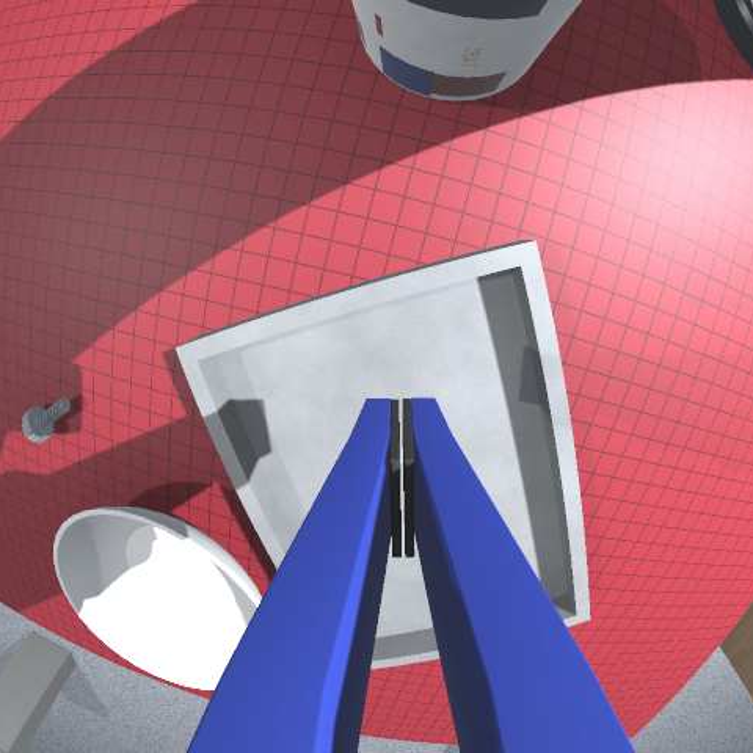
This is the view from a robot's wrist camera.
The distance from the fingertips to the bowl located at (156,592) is 22.6 cm.
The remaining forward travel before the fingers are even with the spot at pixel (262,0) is 8.9 cm.
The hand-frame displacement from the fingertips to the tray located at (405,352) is 0.2 cm to the right, 0.0 cm up and 7.9 cm forward.
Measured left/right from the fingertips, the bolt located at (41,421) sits 19.1 cm to the left.
